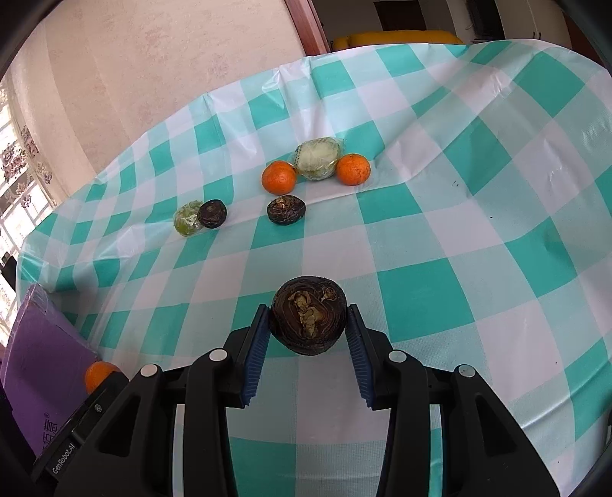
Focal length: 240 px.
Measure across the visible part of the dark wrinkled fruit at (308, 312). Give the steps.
Real size: about 4.0 cm
Edge pixels: (306, 354), (310, 276)
Apparent size = sqrt((310 - 306)^2 + (354 - 276)^2) = 78 px
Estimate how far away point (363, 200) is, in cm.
23.5
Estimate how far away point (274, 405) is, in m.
0.12
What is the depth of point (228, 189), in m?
0.34
